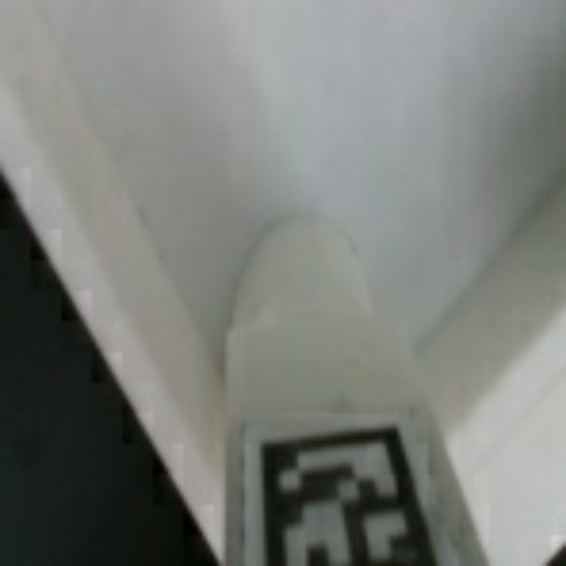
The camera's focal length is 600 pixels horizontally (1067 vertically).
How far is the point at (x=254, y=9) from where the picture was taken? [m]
0.130m.
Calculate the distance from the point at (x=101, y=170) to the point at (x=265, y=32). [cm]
3.9cm.
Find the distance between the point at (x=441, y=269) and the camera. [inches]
5.6in.
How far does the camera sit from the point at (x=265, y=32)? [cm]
13.1cm.
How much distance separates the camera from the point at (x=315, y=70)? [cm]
13.3cm.
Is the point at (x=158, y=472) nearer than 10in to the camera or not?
Yep.
